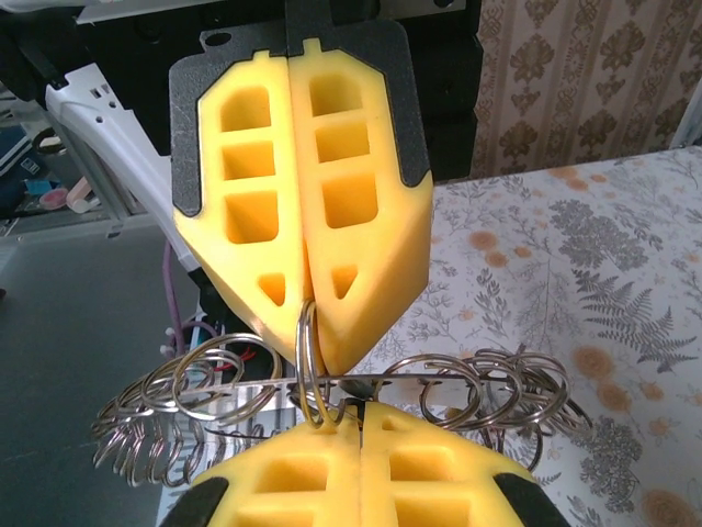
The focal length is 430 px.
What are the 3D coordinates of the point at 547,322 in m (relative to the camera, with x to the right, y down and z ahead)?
(0.226, 0.069, 0.497)

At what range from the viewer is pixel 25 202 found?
806mm

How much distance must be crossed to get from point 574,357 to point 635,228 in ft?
0.820

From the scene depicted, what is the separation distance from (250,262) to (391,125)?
0.125ft

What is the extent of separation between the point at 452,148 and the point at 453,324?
1.294ft

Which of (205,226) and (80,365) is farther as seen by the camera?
(80,365)

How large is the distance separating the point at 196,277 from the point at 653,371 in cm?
47.6

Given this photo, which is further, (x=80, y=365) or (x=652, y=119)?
(x=652, y=119)

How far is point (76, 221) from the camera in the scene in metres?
0.749

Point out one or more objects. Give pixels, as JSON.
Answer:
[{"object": "keyring", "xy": [308, 362]}]

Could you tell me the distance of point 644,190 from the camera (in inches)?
25.40

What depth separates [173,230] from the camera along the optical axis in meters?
0.405

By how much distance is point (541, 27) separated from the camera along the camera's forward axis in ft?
2.045

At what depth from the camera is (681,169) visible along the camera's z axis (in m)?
0.670

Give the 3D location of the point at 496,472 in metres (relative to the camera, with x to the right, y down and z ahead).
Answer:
(0.021, 0.031, 0.063)

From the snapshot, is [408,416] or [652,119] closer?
[408,416]

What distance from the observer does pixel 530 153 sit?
2.531 ft

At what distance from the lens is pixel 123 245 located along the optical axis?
0.683m
